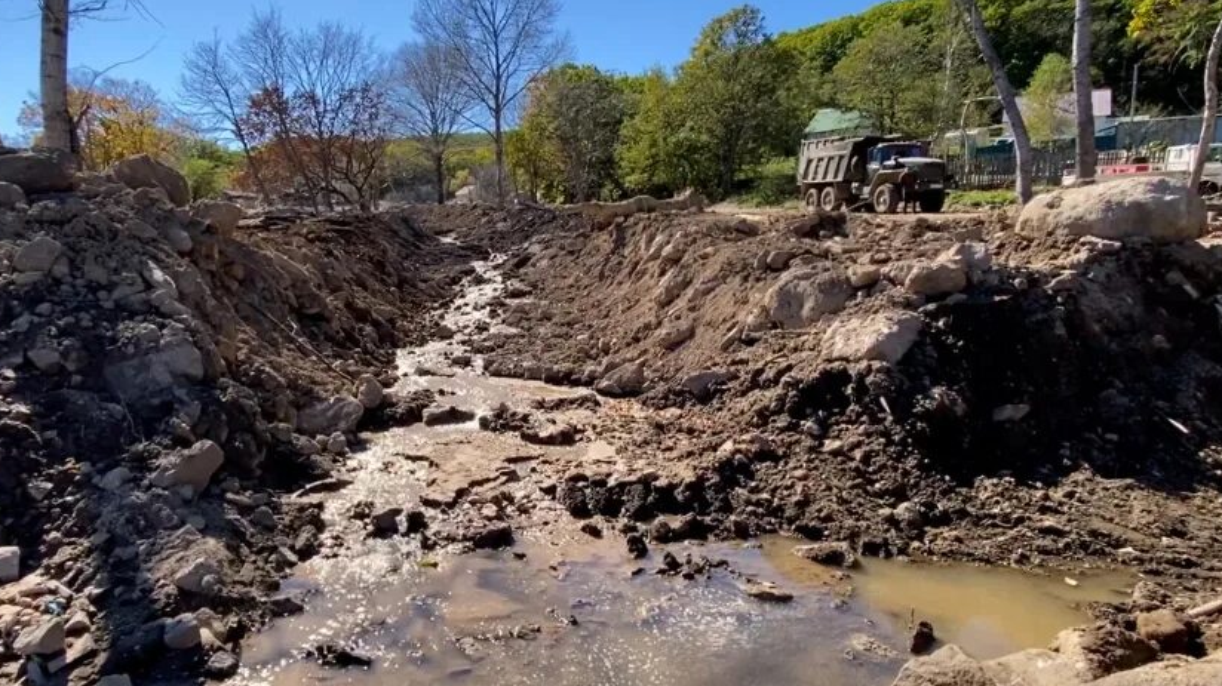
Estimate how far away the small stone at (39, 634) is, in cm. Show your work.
Edge pixels: (13, 644), (64, 644)
Physical span ≈ 25.7 cm
Span in the image = 64 - 13 = 51 px
Focal length ≈ 760 px
Distance = focal length × physical span / span in the image = 760 × 25.7 / 51 = 383.0 cm
